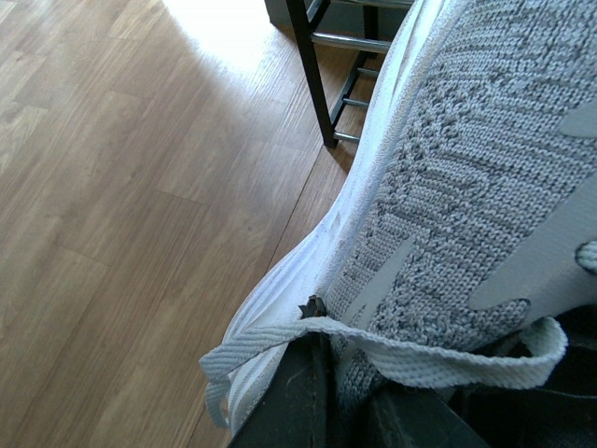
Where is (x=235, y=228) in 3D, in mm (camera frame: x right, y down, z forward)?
(-105, -2, 630)

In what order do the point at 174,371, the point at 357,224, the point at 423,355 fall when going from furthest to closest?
the point at 174,371
the point at 357,224
the point at 423,355

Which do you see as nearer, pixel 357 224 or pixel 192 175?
pixel 357 224

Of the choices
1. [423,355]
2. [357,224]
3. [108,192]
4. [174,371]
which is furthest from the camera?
[108,192]

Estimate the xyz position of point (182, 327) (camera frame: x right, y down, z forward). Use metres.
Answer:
(-0.180, 0.152, 0.579)

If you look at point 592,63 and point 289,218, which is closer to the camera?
point 592,63

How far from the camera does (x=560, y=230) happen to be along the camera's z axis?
0.211 ft

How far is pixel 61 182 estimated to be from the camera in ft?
2.530

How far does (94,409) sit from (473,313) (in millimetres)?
648

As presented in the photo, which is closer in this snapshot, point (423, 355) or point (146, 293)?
point (423, 355)

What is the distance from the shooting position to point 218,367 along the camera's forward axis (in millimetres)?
95

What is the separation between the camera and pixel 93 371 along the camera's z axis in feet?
1.907

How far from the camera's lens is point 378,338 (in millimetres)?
65

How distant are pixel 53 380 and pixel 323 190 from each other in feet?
1.738

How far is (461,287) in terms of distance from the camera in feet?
0.214

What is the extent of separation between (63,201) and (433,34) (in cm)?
82.3

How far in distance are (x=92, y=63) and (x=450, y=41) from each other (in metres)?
1.074

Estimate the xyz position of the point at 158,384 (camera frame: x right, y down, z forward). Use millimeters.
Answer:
(-209, 231, 552)

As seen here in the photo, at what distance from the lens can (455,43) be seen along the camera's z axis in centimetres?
8.9

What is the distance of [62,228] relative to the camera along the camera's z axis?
0.715 metres

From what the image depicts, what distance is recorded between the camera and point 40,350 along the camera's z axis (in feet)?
2.015

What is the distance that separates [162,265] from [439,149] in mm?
612
